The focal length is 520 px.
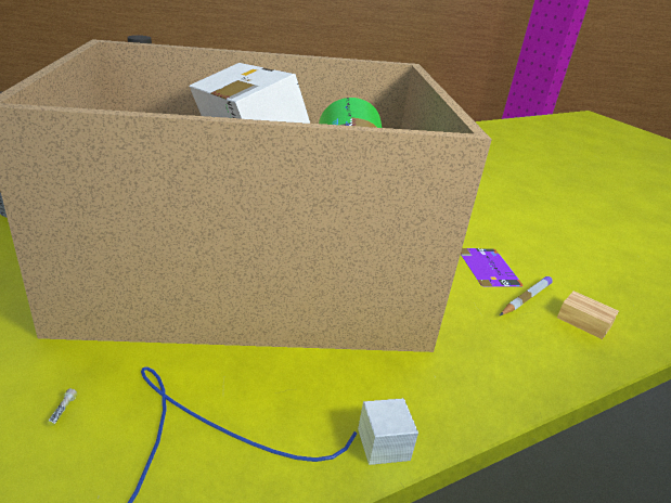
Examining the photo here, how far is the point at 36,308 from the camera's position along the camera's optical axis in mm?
459

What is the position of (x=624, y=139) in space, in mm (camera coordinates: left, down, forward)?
(-650, -253, 1213)

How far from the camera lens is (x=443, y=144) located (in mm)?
410

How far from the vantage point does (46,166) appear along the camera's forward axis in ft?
1.282

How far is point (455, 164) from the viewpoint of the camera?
41.9 cm

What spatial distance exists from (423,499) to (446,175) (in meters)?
1.132

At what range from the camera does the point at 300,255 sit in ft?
1.484

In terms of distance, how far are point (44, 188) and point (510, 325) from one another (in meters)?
0.470

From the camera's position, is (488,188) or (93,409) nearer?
(93,409)

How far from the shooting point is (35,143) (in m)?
0.381

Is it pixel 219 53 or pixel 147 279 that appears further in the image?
pixel 219 53

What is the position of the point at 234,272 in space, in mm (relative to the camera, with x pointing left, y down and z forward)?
(89, 19, 456)

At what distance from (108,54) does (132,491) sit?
1.530 ft

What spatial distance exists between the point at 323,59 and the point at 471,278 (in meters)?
0.315

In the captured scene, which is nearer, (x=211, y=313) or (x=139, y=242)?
(x=139, y=242)

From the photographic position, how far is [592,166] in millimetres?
1037

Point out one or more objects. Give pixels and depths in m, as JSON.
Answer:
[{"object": "card", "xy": [489, 268], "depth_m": 0.671}, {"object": "bolt", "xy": [62, 405], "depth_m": 0.408}, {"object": "block", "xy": [588, 314], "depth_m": 0.574}]

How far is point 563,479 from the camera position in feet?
4.659
